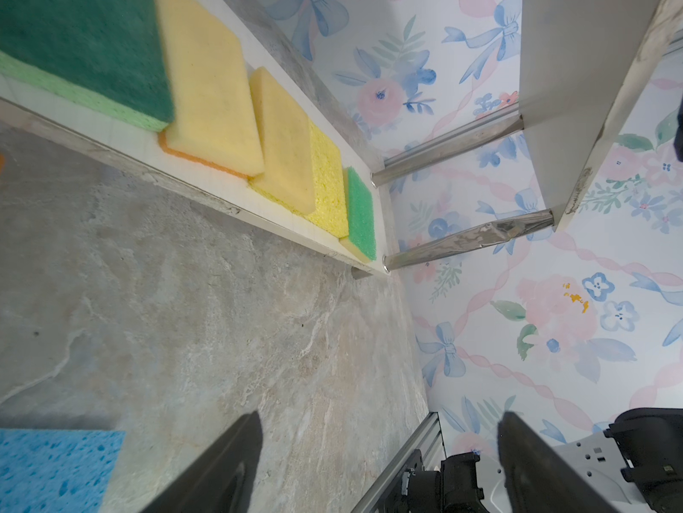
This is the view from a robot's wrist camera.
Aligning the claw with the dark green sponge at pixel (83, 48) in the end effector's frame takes 144 mm to the left and 113 mm up.
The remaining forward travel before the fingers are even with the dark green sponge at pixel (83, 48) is 111 mm.
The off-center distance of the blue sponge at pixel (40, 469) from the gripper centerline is 168 mm to the left.
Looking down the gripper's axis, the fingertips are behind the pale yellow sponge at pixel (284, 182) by 204 mm.
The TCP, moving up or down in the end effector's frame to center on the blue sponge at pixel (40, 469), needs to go 62 mm down.
